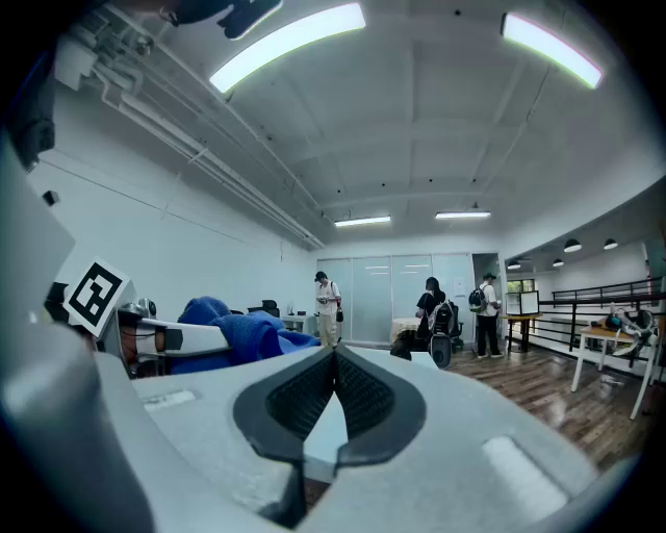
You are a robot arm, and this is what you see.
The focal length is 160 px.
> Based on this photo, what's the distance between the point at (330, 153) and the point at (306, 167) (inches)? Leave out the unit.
23.6
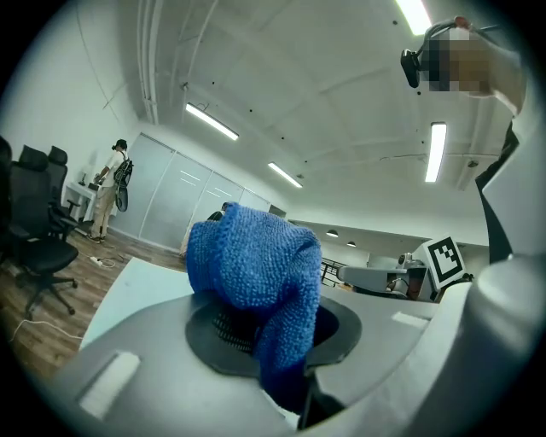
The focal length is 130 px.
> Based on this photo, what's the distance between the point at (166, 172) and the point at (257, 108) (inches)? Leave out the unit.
103.2
